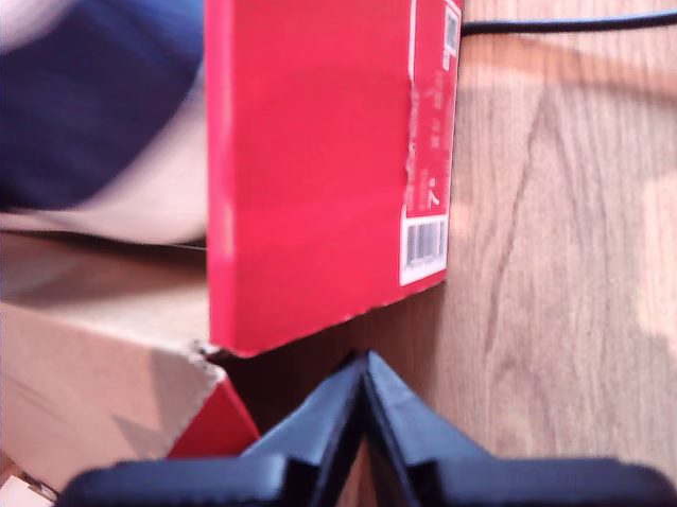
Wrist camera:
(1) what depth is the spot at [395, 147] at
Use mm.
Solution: roughly 126 millimetres
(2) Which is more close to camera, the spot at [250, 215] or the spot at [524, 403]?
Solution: the spot at [250, 215]
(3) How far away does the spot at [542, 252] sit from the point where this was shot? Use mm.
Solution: roughly 160 millimetres
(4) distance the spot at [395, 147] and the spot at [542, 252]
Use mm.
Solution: roughly 70 millimetres
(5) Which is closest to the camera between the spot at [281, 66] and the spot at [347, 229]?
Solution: the spot at [281, 66]
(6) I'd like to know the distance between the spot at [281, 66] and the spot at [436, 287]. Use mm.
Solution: roughly 115 millimetres
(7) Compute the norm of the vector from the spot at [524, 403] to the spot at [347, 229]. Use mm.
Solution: roughly 103 millimetres
